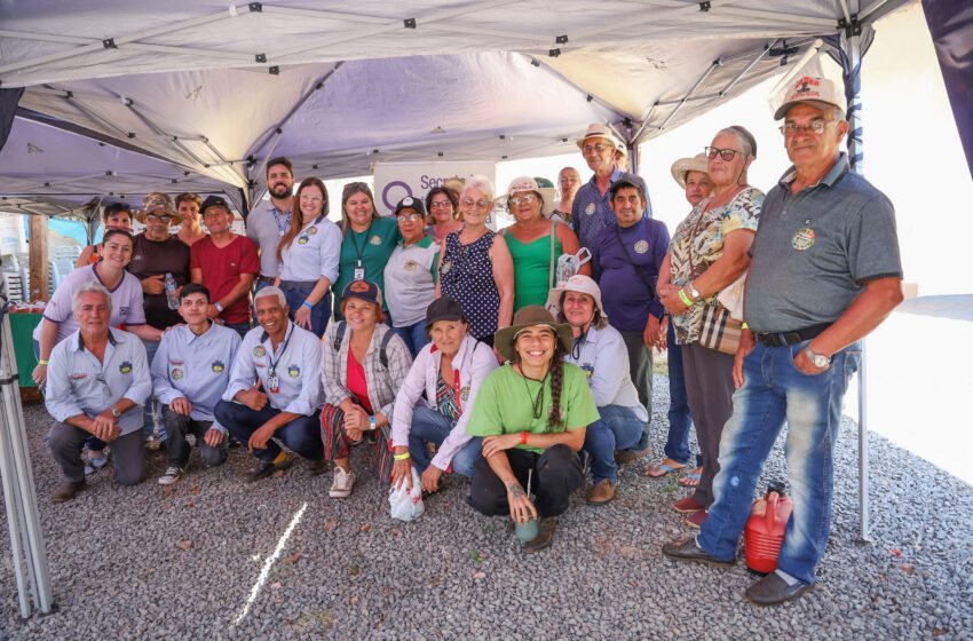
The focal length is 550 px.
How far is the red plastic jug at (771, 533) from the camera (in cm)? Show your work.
Opposite edges: (779, 481), (754, 572)
Actual size ≈ 40.1 cm
Apparent size = √((779 - 754)² + (572 - 481)²) = 94 px
Distance = focal length · actual size / apparent size = 550 · 40.1 / 94 = 234.6 cm
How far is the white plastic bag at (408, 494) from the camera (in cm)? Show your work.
Opposite edges: (412, 467), (419, 517)
Actual size ≈ 27.8 cm
Apparent size = √((419 - 412)² + (517 - 467)²) = 50 px
Distance = focal length · actual size / apparent size = 550 · 27.8 / 50 = 305.8 cm
